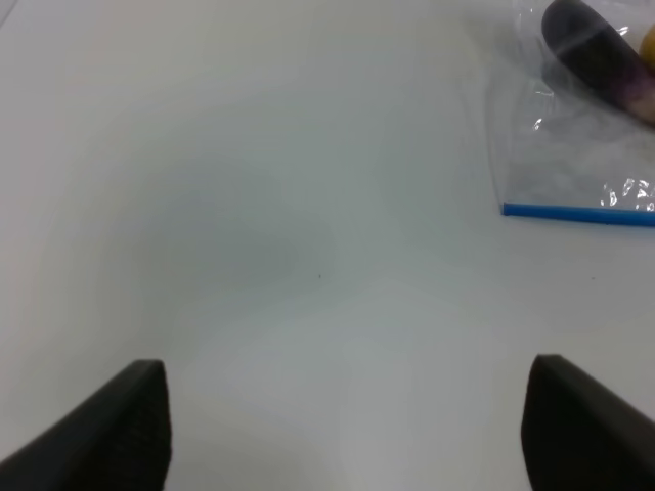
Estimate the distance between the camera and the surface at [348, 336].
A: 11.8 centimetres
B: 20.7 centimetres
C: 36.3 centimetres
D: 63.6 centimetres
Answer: C
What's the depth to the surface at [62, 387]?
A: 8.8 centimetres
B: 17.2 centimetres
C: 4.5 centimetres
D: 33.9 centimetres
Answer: D
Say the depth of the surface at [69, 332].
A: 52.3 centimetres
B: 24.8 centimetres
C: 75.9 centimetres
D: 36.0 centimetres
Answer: D
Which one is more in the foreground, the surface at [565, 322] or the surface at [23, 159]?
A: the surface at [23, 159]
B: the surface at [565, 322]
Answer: B
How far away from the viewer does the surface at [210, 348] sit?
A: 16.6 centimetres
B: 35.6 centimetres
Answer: B
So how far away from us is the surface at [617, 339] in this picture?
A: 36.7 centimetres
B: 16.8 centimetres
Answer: A
